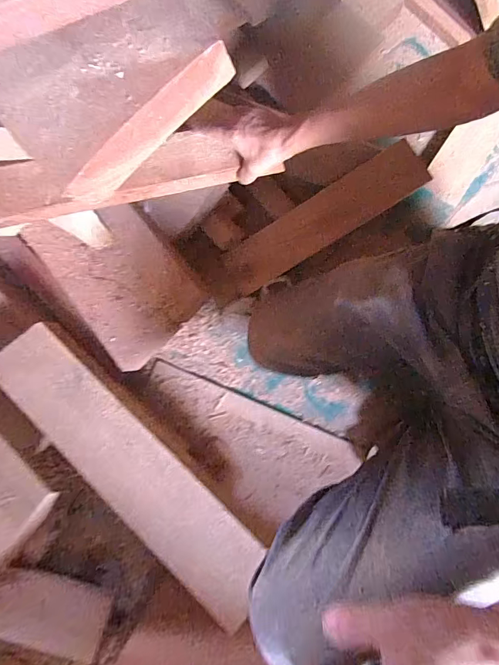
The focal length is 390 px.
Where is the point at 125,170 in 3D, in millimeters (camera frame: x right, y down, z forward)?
(-121, -174, 398)

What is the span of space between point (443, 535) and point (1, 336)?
0.756 m

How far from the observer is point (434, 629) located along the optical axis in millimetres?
347

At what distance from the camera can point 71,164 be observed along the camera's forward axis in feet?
1.212

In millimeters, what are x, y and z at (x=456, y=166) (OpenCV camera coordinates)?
(455, -368, 723)

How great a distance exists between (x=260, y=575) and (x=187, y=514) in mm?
249

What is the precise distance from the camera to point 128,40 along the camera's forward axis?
0.352 metres

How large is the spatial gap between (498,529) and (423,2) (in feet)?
3.406

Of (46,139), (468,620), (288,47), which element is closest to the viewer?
(468,620)

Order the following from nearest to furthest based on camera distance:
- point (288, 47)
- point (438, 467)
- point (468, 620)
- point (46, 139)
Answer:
point (468, 620)
point (46, 139)
point (438, 467)
point (288, 47)

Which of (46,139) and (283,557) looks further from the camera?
(283,557)

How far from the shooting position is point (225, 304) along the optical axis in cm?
80.2

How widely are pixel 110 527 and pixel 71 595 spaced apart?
3.90 inches

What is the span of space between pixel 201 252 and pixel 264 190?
0.176m

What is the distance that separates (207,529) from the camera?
0.678 m

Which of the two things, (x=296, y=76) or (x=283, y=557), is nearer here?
(x=283, y=557)

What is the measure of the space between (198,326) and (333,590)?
51.4cm

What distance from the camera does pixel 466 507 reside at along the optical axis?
400mm

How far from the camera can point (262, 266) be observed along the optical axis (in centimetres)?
77.4

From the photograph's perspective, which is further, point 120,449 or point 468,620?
point 120,449

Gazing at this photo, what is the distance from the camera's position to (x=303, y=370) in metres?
0.652

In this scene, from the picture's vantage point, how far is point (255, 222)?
76.6 cm

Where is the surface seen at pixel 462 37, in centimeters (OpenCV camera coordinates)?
(52.4, -73.0, 73.9)
